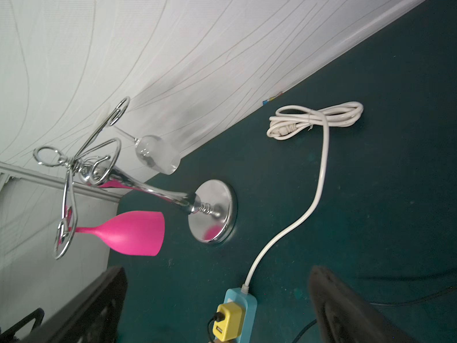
The gripper's remaining advance to be level with the blocky plastic yellow adapter is 0.106 m.
To reach the blocky plastic yellow adapter, the hand has to go right.
The up/down offset of the blocky plastic yellow adapter from the tool axis, in the gripper's own frame, is 0.257 m down.
